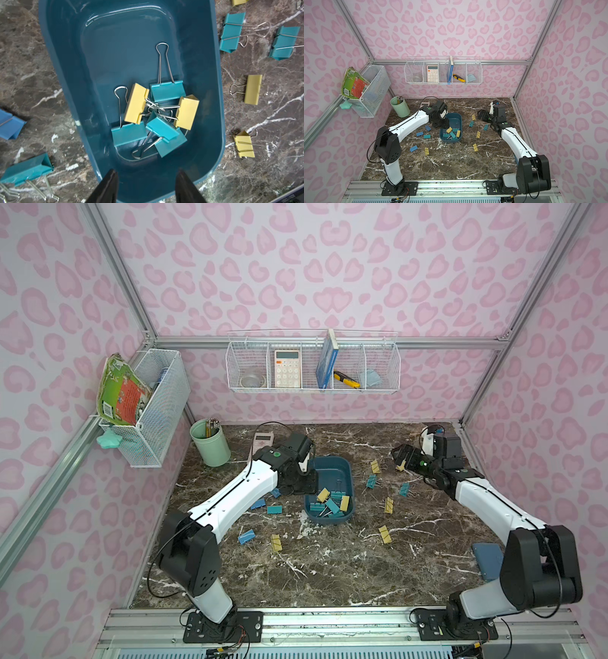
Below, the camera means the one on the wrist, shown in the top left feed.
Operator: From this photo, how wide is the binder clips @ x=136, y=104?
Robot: 2.6 cm
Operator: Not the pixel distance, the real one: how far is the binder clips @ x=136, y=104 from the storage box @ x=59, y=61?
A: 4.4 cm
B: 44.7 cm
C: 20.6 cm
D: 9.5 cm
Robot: D: 9.5 cm
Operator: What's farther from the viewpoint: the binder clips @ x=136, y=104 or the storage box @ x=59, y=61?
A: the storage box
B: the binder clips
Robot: B: the binder clips
